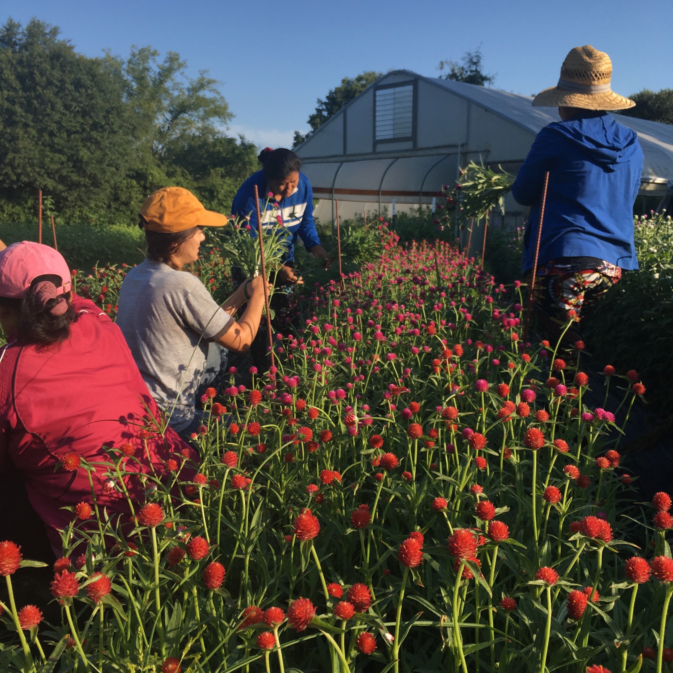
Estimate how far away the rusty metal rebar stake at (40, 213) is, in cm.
271.7
